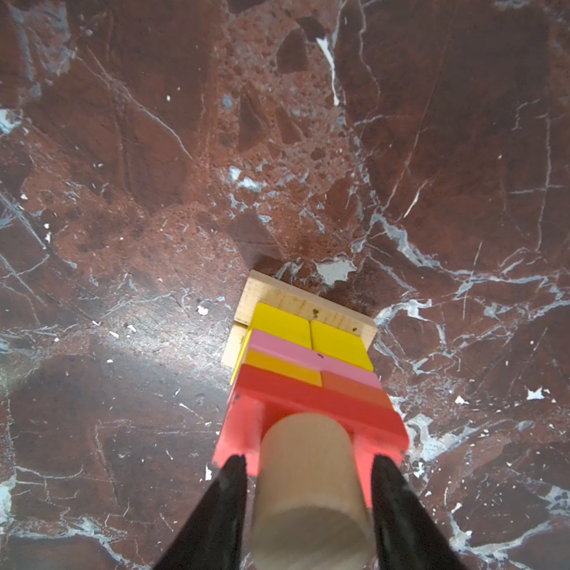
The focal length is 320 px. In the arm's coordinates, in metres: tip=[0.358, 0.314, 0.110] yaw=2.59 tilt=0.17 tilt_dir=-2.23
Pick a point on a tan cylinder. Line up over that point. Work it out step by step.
Tan cylinder: at (312, 521)
Spot straight below the gripper: (301, 471)
Error right in the image ≈ 0.003 m
Error up in the image ≈ 0.005 m, after correcting for the viewing angle (in raw pixels, the point is below the landing spot)
Image right, in the arm's axes = (cos(yaw), sin(yaw)) = (cos(2.59), sin(2.59)) = (-0.852, 0.524)
Image up, in the arm's axes = (-sin(yaw), cos(yaw)) = (-0.524, -0.852)
Move = error right * image right + error up * image up = 0.003 * (-0.852, 0.524) + 0.005 * (-0.524, -0.852) = (-0.005, -0.003) m
Goal = tip + move = (0.358, 0.314) + (-0.005, -0.003) = (0.353, 0.311) m
Length of the move = sqrt((-0.005)^2 + (-0.003)^2) = 0.006 m
Already lined up (within 0.02 m)? 0.006 < 0.02, so yes
